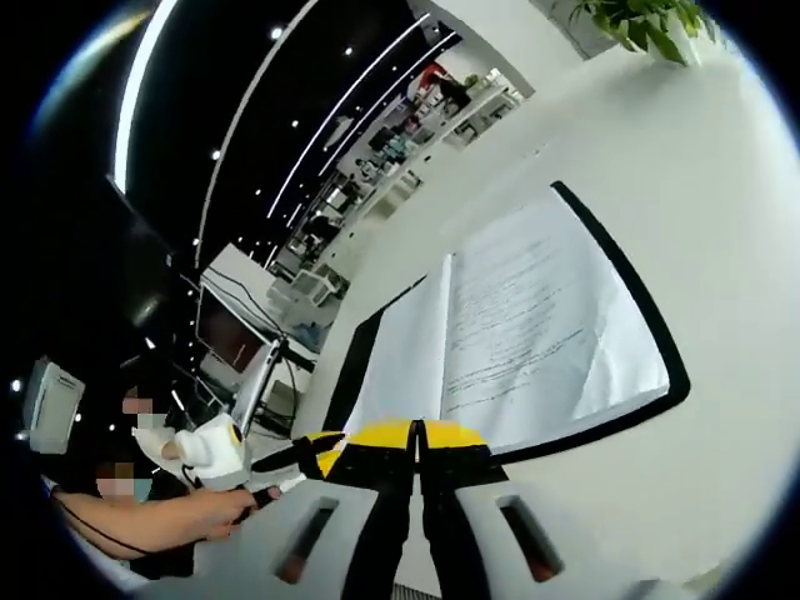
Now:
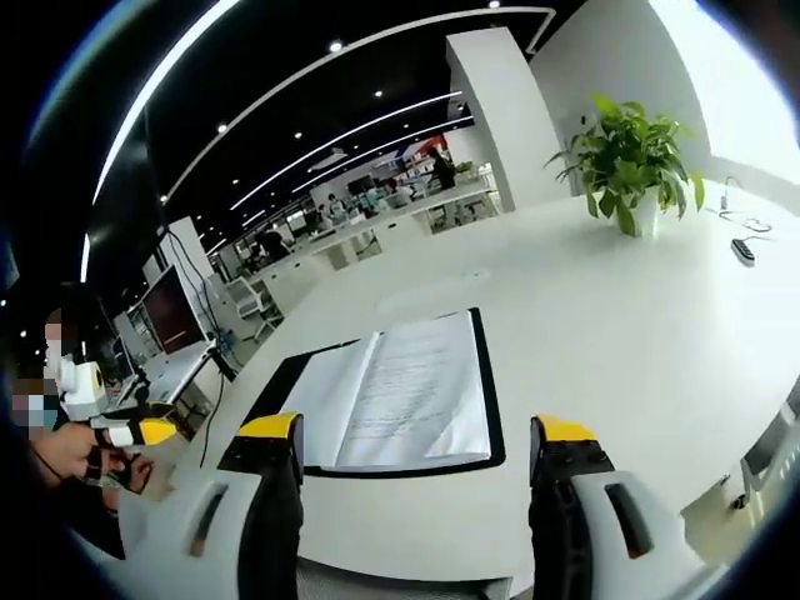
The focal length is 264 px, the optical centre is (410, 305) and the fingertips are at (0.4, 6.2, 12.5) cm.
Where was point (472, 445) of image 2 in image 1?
[643, 378]
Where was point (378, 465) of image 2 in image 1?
[502, 445]
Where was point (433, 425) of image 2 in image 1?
[570, 356]
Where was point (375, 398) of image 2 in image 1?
[470, 338]
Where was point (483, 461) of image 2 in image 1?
[660, 400]
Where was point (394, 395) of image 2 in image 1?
[495, 327]
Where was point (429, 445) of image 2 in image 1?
[576, 393]
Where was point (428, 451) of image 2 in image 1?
[578, 405]
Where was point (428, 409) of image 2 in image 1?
[553, 332]
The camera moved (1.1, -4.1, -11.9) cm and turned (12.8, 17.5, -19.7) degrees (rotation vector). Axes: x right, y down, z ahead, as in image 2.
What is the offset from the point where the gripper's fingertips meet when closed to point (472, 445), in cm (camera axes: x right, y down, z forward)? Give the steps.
In image 1: (643, 378)
Lens distortion: too large to triangulate
Depth ≈ 23.8 cm
Right of the camera ≈ 6.3 cm
Down from the camera ≈ 14.3 cm
From the fingertips = (right, down, depth) − fingertips = (6.3, 14.3, 23.8) − (0.4, 6.2, 12.5) = (5.9, 8.1, 11.3) cm
Between the fingers? no
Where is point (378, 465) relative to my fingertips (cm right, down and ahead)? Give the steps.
In image 1: (502, 445)
Lens distortion: too large to triangulate
Depth ≈ 25.7 cm
Right of the camera ≈ -3.7 cm
Down from the camera ≈ 18.0 cm
From the fingertips = (right, down, depth) − fingertips = (-3.7, 18.0, 25.7) − (0.4, 6.2, 12.5) = (-4.1, 11.8, 13.2) cm
Between the fingers? no
